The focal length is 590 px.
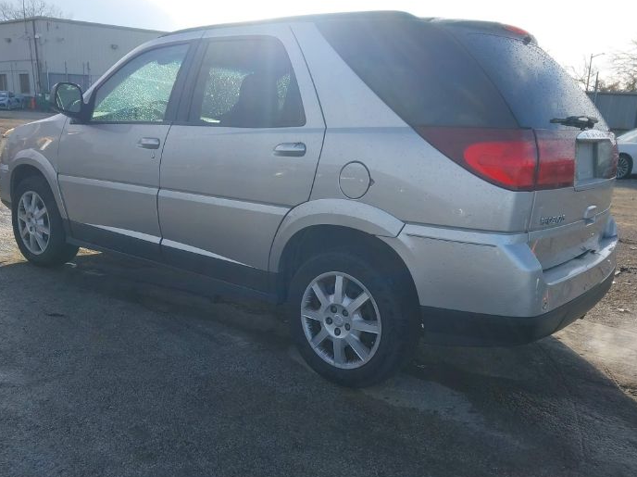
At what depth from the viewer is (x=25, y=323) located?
3.98m

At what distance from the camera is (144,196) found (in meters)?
4.21

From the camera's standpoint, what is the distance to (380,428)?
289 centimetres

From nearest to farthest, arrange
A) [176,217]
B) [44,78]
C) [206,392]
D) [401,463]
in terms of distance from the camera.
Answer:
[401,463], [206,392], [176,217], [44,78]

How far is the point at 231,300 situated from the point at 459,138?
2546mm

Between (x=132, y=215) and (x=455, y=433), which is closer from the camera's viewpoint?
(x=455, y=433)

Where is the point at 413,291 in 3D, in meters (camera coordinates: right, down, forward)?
(0.49, 0.27, 3.06)

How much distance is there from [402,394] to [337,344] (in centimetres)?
45

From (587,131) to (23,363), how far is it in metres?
3.38

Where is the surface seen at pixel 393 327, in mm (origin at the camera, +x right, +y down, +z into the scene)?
(386, 456, 3036)

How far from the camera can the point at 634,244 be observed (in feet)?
23.8

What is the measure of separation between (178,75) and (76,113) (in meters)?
1.05

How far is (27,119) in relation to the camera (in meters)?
28.4

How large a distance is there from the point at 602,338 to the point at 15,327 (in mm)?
4058

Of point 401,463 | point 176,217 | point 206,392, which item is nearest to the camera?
point 401,463

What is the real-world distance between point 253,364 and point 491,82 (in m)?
2.05

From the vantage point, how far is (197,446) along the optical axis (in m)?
2.65

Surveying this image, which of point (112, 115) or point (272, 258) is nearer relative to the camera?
point (272, 258)

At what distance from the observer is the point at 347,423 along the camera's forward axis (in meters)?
2.92

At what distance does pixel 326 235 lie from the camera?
3320 mm

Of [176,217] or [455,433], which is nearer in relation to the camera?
[455,433]

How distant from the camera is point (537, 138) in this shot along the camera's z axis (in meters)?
2.77

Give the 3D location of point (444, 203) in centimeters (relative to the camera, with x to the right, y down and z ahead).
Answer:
(59, -16, 280)
